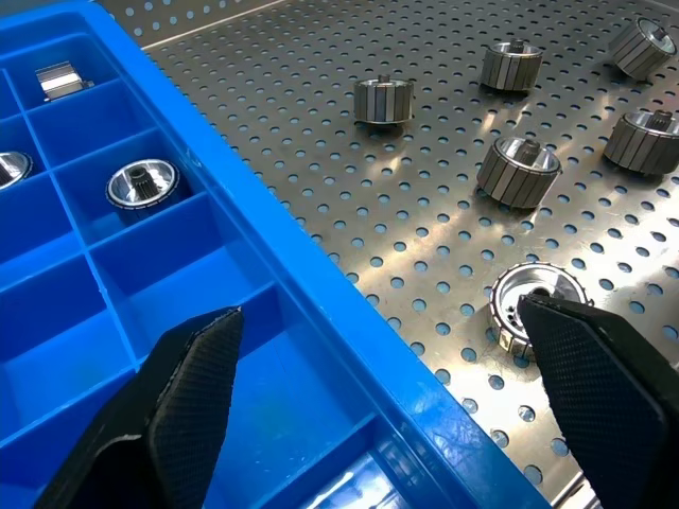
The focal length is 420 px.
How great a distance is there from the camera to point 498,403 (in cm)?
18.0

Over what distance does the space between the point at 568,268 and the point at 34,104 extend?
315 mm

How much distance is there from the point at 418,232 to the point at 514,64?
159 millimetres

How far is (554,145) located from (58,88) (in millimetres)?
305

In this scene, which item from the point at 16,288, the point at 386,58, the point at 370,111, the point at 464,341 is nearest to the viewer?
the point at 16,288

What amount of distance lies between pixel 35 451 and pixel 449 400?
0.129m

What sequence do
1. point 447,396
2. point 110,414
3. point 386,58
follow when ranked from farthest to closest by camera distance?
point 386,58, point 447,396, point 110,414

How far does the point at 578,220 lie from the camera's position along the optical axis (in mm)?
244

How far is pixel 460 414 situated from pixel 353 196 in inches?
6.84

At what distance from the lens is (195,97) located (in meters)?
0.327

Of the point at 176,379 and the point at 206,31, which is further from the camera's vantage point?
the point at 206,31

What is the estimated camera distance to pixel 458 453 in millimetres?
100

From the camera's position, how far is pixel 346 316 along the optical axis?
0.123 meters

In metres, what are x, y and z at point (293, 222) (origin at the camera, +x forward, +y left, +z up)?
(0.144, 0.016, 0.012)

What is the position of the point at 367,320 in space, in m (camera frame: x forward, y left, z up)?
(0.122, -0.008, -0.018)

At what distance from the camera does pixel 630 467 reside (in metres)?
0.066

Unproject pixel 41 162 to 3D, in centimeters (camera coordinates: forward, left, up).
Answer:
(22.1, 15.9, 5.1)

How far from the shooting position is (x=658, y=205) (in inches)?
9.74

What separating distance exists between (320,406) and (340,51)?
11.83 inches

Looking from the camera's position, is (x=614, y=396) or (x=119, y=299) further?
(x=119, y=299)

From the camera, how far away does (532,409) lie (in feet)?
0.586

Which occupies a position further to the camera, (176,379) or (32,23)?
(32,23)

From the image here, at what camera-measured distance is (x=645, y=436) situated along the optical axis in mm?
63
